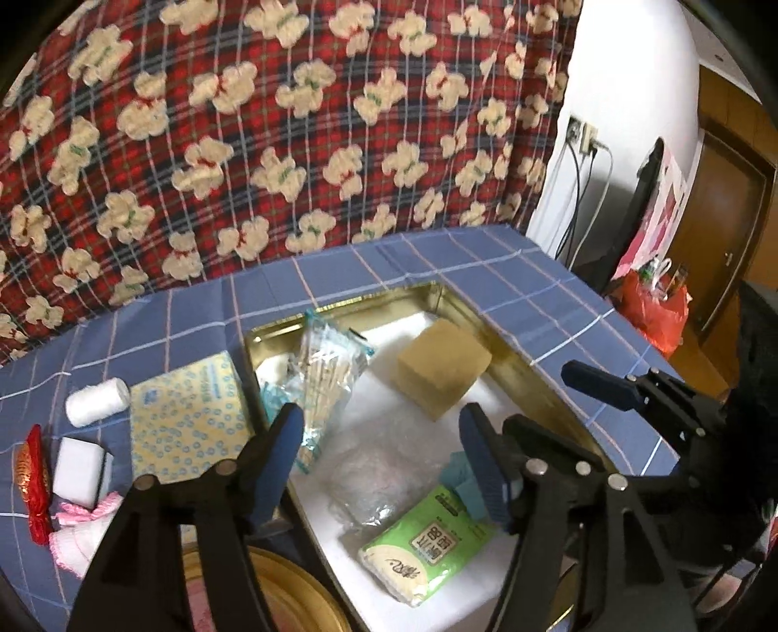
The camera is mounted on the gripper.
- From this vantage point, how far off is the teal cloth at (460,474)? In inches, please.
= 6.7
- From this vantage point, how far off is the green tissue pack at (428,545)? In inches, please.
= 5.3
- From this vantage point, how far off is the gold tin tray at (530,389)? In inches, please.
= 8.7
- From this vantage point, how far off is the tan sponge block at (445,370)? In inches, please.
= 8.6
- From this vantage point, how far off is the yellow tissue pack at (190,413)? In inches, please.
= 6.2
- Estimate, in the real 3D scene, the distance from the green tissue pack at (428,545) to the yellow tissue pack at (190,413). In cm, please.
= 16.6
